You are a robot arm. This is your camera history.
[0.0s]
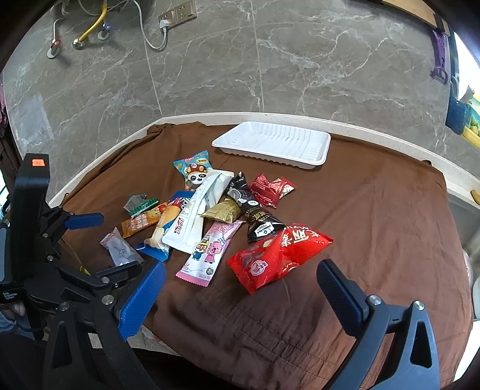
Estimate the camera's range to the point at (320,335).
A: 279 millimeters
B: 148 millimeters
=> B
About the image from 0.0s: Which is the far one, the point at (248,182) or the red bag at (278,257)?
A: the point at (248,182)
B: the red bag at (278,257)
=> A
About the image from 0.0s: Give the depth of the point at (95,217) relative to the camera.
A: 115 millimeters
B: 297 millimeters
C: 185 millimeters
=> C
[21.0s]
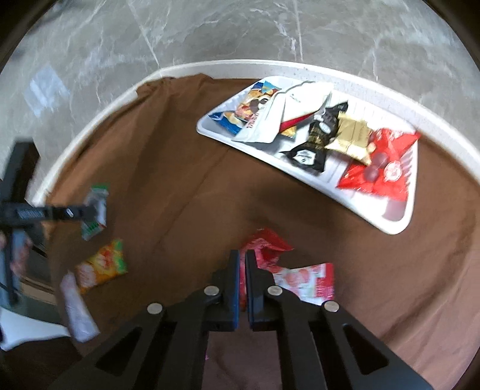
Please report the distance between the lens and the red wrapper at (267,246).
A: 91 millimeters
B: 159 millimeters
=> B
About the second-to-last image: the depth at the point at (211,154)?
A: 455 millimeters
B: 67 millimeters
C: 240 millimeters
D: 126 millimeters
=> A
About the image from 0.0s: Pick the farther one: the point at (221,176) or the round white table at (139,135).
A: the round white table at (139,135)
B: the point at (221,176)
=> A
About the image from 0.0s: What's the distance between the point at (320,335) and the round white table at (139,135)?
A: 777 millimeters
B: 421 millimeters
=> A
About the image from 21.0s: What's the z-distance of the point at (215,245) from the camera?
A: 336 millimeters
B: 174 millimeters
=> B
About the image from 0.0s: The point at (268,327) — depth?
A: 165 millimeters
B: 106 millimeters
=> A
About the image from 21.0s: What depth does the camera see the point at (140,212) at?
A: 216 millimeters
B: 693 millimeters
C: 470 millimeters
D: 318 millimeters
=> A
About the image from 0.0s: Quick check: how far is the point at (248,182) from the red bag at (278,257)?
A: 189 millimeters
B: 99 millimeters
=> A
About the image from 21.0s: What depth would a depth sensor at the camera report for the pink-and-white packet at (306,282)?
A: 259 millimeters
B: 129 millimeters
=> B
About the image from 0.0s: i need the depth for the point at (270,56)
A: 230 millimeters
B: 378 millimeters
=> B
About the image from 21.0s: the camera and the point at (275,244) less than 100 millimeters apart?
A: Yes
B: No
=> B
